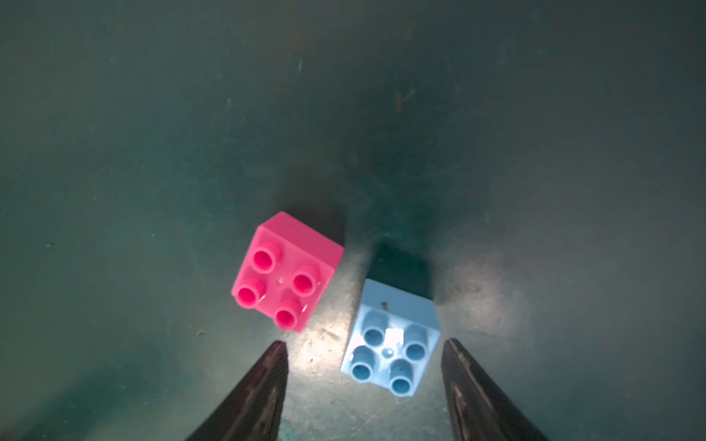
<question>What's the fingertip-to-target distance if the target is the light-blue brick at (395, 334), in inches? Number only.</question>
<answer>0.7</answer>
